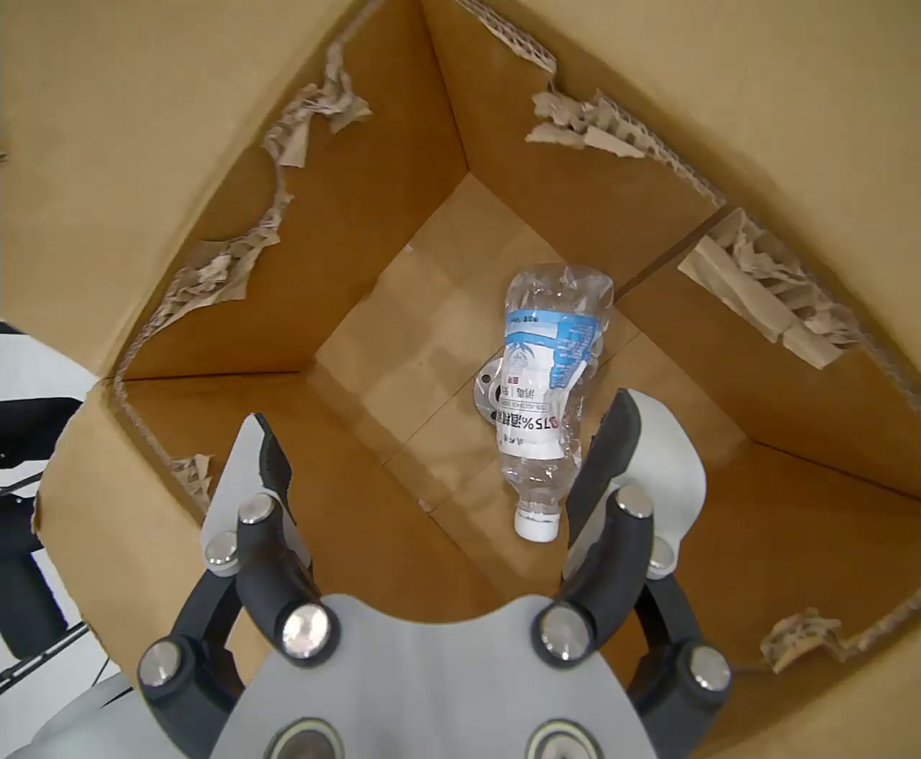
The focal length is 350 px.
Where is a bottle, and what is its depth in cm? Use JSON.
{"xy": [557, 307], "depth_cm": 21.4}
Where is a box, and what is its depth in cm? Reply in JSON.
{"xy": [375, 228], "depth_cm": 24.3}
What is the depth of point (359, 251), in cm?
24.9
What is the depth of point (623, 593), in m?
0.07
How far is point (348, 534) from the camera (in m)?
0.22
